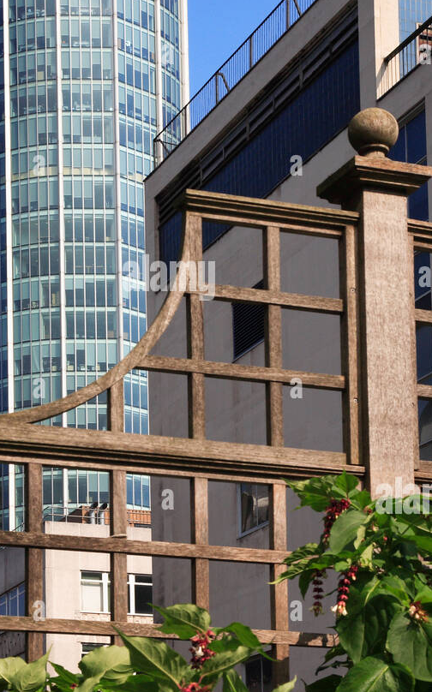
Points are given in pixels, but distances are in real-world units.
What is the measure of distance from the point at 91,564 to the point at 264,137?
27.5 metres

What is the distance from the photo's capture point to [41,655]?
24.0 feet

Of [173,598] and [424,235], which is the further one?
[173,598]

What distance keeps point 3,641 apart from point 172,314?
5005cm

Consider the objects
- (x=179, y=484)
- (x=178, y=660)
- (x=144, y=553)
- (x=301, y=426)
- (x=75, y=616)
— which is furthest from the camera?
(x=75, y=616)

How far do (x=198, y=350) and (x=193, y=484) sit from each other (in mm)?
729

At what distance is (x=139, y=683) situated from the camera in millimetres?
6280

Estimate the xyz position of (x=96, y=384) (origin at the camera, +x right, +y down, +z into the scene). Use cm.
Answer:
(-64, 21, 848)

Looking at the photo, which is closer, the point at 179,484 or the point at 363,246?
the point at 363,246

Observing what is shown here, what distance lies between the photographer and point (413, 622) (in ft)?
22.2

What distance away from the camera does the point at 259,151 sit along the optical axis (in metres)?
36.6

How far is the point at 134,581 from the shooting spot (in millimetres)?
58507

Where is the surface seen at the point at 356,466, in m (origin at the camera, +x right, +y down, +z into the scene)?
(0.77, 0.66, 8.68)

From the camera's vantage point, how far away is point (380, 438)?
28.8ft

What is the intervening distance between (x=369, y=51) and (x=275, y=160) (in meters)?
4.93

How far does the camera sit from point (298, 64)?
1381 inches

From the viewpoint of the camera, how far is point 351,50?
32.4 metres

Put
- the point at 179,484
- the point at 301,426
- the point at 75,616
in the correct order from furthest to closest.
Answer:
the point at 75,616 → the point at 179,484 → the point at 301,426

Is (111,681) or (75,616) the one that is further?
(75,616)

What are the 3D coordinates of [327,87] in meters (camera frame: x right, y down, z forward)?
(2.37, -5.49, 33.52)

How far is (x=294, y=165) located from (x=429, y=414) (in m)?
8.90

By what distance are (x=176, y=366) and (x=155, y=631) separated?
5.39 feet

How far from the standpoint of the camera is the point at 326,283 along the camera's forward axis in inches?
1232
